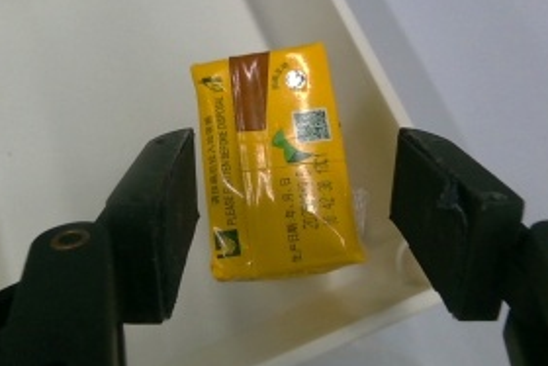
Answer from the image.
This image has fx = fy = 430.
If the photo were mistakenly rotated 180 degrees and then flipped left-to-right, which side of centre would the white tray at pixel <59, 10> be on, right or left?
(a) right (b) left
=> b
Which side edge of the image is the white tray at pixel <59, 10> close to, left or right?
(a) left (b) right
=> a
